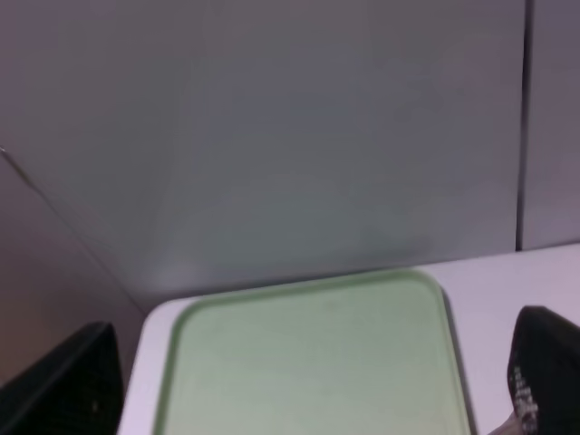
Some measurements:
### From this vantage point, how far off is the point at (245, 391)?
The point at (245, 391) sits about 47.5 centimetres away.

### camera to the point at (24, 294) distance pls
Roughly 58.9 centimetres.

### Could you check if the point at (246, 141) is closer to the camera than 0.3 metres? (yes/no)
No

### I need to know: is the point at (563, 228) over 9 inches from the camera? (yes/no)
Yes

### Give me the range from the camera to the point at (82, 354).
I'd estimate 9.4 centimetres.

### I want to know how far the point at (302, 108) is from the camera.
Looks like 37.7 centimetres.

